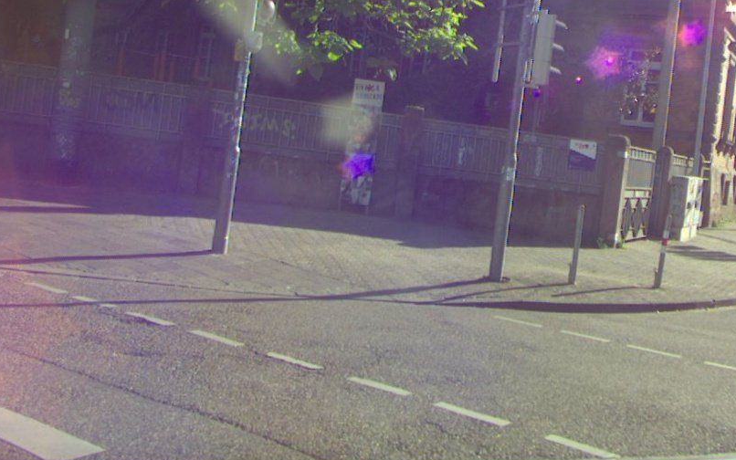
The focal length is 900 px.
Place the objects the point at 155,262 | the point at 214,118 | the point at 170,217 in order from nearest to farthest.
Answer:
the point at 155,262 < the point at 170,217 < the point at 214,118

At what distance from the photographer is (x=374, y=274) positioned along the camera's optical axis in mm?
10491

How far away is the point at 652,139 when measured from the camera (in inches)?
1046

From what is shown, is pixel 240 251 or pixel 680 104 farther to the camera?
pixel 680 104

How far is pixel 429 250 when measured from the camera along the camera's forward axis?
42.1ft

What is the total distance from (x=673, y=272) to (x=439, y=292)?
20.0 ft

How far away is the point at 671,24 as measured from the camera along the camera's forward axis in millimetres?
21438

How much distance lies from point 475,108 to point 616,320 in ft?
69.8

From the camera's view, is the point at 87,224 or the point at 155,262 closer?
the point at 155,262

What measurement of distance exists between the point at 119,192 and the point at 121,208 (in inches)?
72.9

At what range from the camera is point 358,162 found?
15.1m

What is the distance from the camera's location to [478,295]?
33.0ft

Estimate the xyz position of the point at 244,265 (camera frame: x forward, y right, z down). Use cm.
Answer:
(1019, -134, 35)

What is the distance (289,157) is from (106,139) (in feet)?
9.71

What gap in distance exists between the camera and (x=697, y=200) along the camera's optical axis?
2079 cm

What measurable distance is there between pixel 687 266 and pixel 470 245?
4491 millimetres

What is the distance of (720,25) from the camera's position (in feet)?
82.8

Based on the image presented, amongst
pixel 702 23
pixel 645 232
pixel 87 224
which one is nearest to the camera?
pixel 87 224

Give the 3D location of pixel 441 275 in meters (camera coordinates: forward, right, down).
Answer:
(10.91, 0.90, 0.51)

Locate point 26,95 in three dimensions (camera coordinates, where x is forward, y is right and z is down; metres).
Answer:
(14.88, -5.43, -2.11)

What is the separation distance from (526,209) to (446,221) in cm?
144

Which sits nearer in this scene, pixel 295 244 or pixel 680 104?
pixel 295 244

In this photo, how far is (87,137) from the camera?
15.0m
